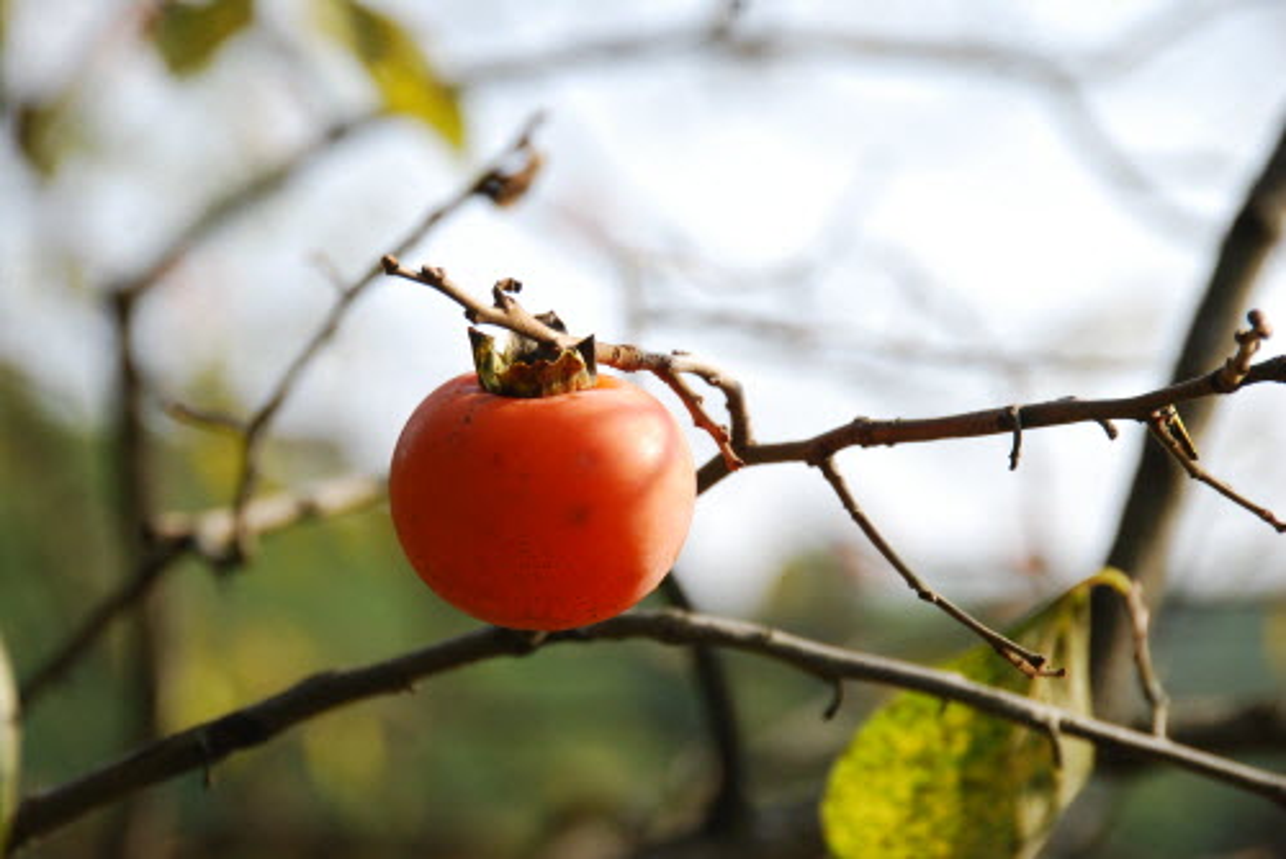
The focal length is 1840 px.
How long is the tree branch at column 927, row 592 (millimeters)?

77mm

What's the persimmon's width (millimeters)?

66mm

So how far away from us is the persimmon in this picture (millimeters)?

392mm

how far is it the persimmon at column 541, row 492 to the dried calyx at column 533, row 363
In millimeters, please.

34mm

